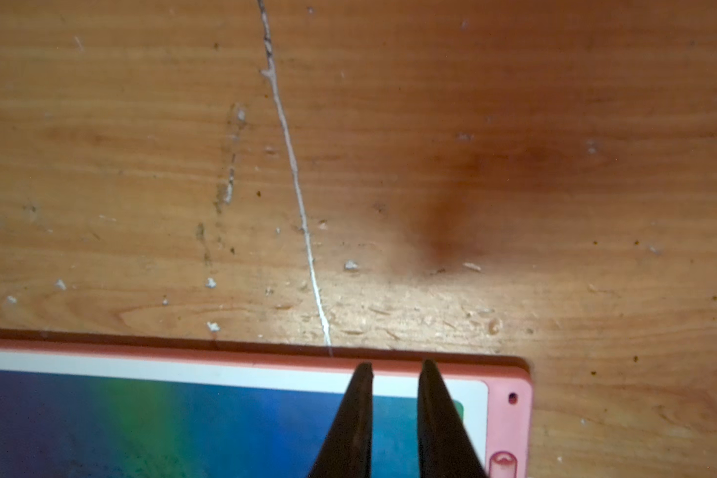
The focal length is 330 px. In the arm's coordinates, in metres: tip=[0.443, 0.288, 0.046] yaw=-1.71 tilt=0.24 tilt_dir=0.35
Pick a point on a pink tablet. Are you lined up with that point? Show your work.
Pink tablet: at (57, 418)
Going straight down, the gripper lands at: (409, 324)
Offset right in the image: about -0.160 m
Offset up in the image: about -0.057 m
Image right, in the arm's axes = (cos(yaw), sin(yaw)) = (cos(-1.71), sin(-1.71)) = (-0.139, -0.990)
Image up, in the arm's axes = (-sin(yaw), cos(yaw)) = (0.990, -0.139)
Move = offset right * image right + offset up * image up = -0.160 * (-0.139, -0.990) + (-0.057) * (0.990, -0.139) = (-0.034, 0.166) m
New position = tip + move = (0.443, 0.288) + (-0.034, 0.166) = (0.409, 0.454) m
Distance to move = sqrt((-0.034)^2 + 0.166^2) = 0.169 m
Lined up (within 0.02 m)? 0.169 >= 0.02, so no
